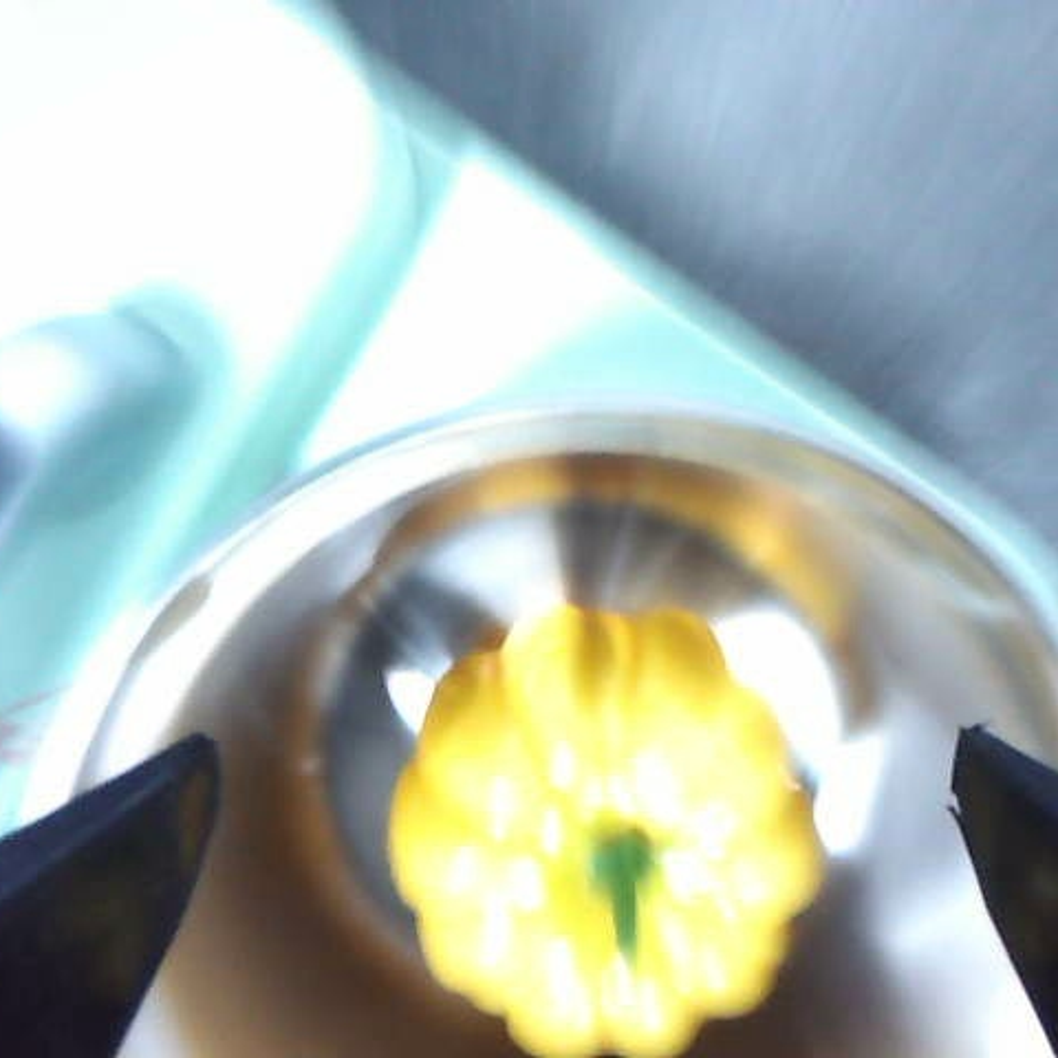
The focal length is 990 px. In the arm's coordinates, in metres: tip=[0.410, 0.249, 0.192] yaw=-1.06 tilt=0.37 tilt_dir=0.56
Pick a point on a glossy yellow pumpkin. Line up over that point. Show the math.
Glossy yellow pumpkin: at (609, 827)
Where the gripper would land: (592, 694)
Gap right in the image ≈ 0.003 m
Gap up in the image ≈ -0.022 m
Image right, in the arm's axes = (cos(yaw), sin(yaw)) = (cos(-1.06), sin(-1.06)) = (0.489, -0.872)
Image up, in the arm's axes = (-sin(yaw), cos(yaw)) = (0.872, 0.489)
Move = gap right × image right + gap up × image up = 0.003 × (0.489, -0.872) + (-0.022) × (0.872, 0.489) = (-0.018, -0.013) m
New position = tip + move = (0.410, 0.249) + (-0.018, -0.013) = (0.392, 0.236) m
Length of the move = √((-0.018)² + (-0.013)²) = 0.022 m
Lined up before the move (within 0.02 m)? 0.022 ≥ 0.02, so no
